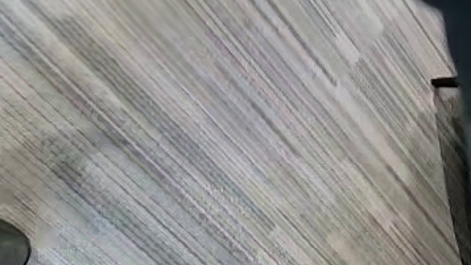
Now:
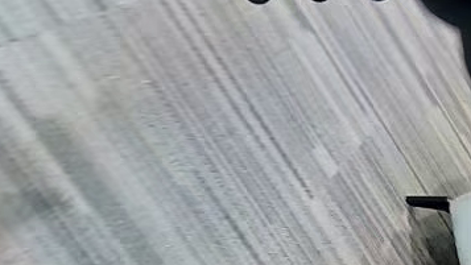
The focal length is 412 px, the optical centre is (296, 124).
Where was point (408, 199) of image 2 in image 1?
[433, 81]
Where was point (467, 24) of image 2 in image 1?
on the gripper
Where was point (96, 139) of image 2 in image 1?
[116, 36]
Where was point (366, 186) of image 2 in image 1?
[389, 69]
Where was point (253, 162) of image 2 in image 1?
[273, 52]
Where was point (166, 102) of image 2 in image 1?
out of view
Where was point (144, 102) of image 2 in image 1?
out of view
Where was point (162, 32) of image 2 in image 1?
out of view
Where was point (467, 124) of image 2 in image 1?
out of view
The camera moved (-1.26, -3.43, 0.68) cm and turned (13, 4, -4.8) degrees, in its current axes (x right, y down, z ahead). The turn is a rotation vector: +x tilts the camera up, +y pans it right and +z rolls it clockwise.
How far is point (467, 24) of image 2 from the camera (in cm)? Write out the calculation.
Match in image 1: it moves with the camera, so can't triangulate
Depth ≈ 6.5 cm
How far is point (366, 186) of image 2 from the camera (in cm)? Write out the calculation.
Match in image 1: (389, 69)
Lens distortion: small
Corrected for the turn = (389, 69) rotated by (-13, -4, 4.8) degrees = (359, 170)
Shift in y = 170 - 186 = -16 px
Pixels from centre = 170 - 124 = 46 px
Depth = (focal length × move down - pixels from centre × move ahead) / shift = (412 × (-3.43) - 46 × 0.68) / (-16) = (-1413.16 - 31.28) / (-16) = -1444.44 / (-16) = 90.3 cm
